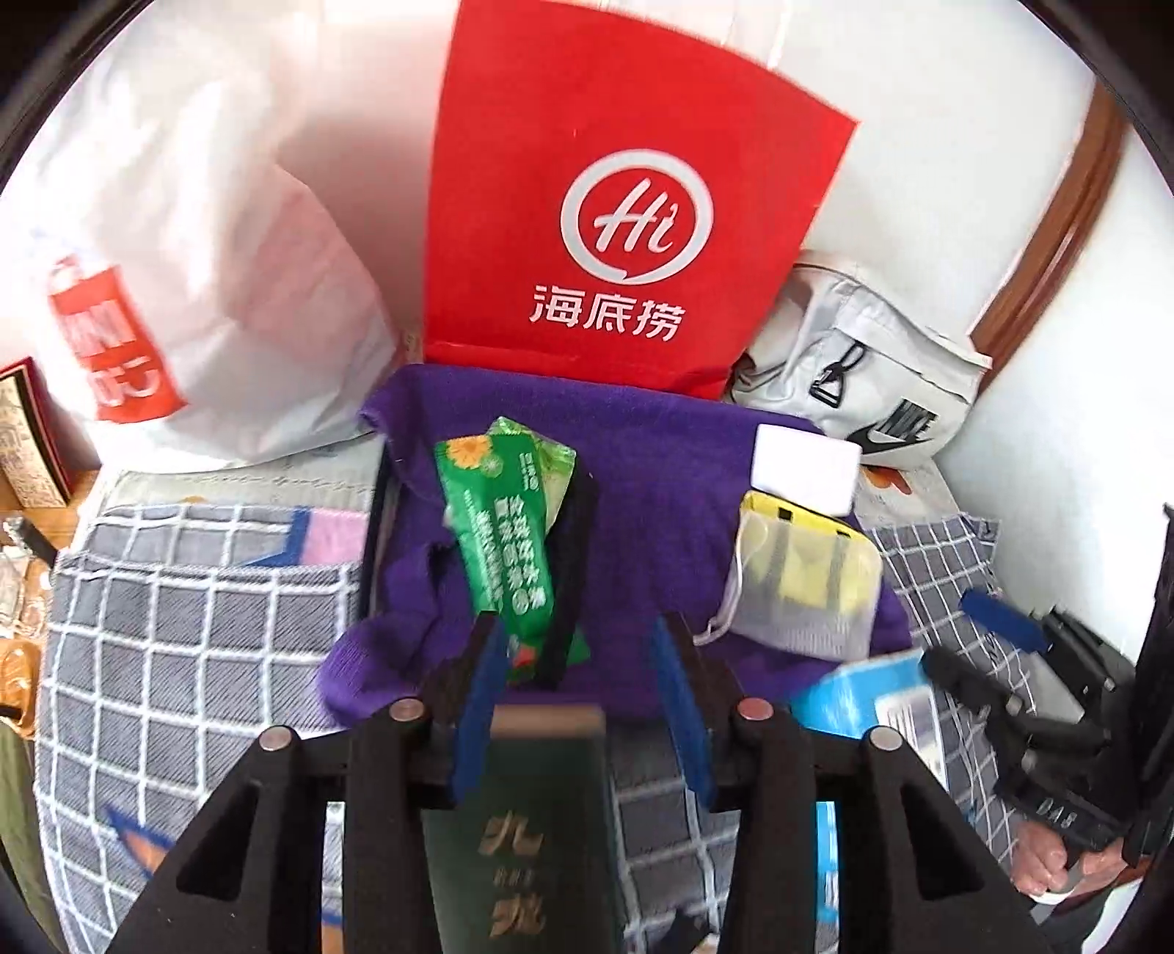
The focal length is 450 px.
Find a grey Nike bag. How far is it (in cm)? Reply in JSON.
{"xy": [881, 382], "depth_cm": 31.8}
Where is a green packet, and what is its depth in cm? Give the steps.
Location: (500, 529)
Edge pixels: (484, 435), (519, 680)
Size in the image = sqrt((519 - 484)**2 + (680 - 435)**2) = 247 px
True size ~ 12.3 cm
Depth = focal length * true size / size in the image = 450 * 12.3 / 247 = 22.4 cm
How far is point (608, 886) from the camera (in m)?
0.120
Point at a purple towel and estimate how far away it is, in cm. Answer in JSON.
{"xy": [646, 470], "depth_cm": 30.7}
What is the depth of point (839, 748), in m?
0.068
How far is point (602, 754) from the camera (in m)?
0.151
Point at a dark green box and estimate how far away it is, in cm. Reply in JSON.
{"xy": [529, 823], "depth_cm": 12.8}
